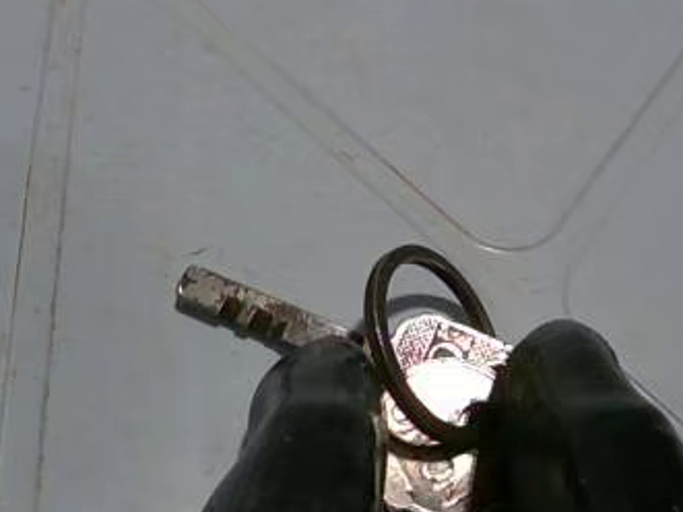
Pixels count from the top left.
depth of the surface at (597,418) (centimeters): 8
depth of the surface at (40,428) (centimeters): 10
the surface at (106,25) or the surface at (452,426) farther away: surface at (106,25)
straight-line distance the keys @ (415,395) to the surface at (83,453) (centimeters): 4
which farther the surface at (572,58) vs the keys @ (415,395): surface at (572,58)
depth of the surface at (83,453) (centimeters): 10
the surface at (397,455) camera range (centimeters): 10
